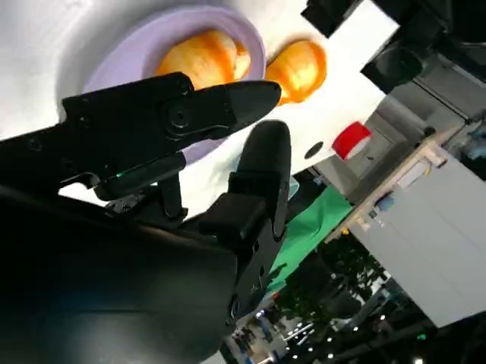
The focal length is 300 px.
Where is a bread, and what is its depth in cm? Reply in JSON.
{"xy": [298, 70], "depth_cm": 35.4}
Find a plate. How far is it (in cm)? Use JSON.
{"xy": [122, 55], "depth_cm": 22.9}
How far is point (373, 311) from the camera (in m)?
4.084
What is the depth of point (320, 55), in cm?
35.9
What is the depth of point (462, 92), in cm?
213.2
